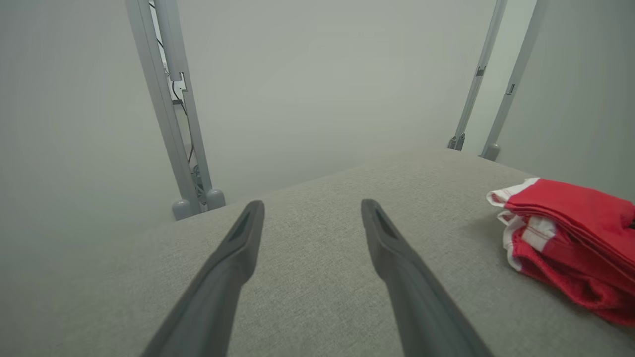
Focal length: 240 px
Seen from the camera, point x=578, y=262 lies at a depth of 7.7 inches.
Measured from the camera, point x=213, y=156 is 21.9 inches away.
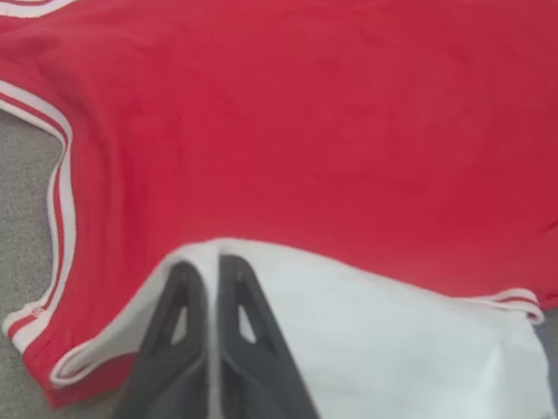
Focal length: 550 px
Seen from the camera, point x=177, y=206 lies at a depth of 9.9 inches.
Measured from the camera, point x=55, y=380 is 7.8 inches away.
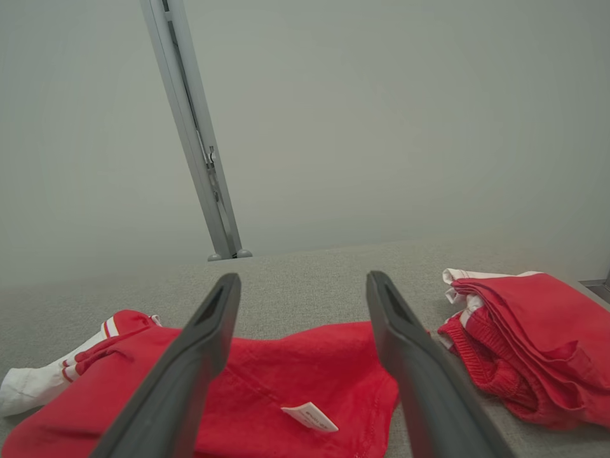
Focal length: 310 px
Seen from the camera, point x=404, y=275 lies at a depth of 15.7 inches.
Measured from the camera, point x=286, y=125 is 26.9 inches away.
